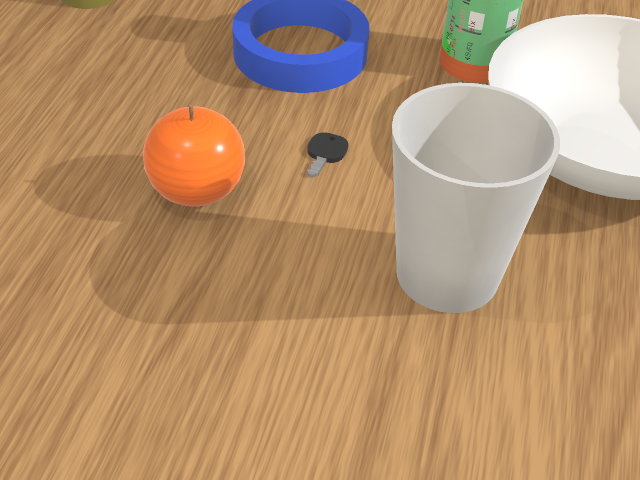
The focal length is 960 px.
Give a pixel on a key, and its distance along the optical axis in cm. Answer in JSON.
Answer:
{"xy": [325, 151], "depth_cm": 63.6}

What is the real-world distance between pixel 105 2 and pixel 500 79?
1.053 feet

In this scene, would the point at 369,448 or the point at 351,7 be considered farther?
the point at 351,7

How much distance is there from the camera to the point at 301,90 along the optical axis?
0.69 metres

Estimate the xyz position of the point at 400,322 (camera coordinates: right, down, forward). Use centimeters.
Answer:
(4.5, 4.6, 53.9)

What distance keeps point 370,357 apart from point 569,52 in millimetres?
300

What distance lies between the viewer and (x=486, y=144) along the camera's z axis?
0.54m

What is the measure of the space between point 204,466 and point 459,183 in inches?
7.28

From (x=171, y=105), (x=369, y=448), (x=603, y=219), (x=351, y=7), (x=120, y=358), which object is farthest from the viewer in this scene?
(x=351, y=7)

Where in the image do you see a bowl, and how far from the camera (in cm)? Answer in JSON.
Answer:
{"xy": [620, 102], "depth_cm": 68.5}

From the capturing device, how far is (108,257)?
1.852ft

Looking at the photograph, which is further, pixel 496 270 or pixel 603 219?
pixel 603 219

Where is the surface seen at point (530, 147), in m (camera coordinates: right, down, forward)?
(0.113, -0.049, 0.517)

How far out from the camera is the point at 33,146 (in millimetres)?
634

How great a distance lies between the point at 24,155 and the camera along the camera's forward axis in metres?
0.63

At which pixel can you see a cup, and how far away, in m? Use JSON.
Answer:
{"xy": [458, 216], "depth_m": 0.480}

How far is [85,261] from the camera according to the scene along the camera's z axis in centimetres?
56.1

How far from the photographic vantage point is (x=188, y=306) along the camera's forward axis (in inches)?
21.26

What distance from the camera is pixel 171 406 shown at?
0.49m

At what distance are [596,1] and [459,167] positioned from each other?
1.056 feet
